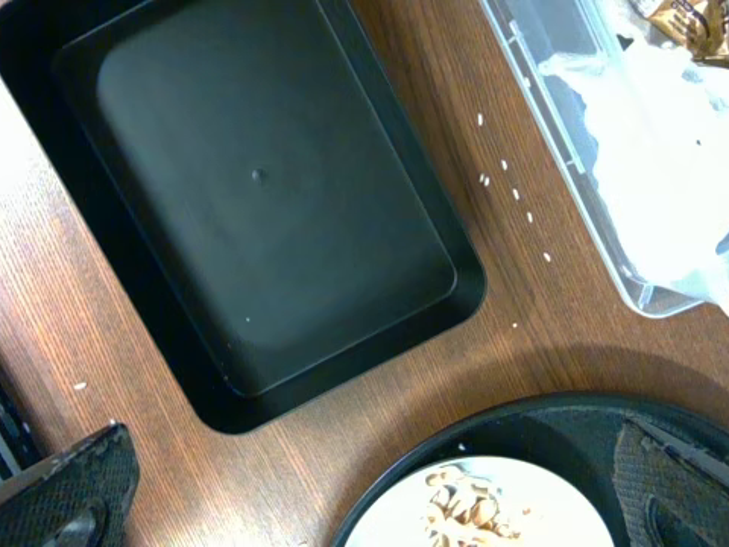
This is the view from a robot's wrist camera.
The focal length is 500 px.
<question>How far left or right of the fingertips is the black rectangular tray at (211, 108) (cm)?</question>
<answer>10.5 cm left</answer>
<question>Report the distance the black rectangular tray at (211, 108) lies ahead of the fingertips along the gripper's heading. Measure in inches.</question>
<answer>Approx. 9.9 in</answer>
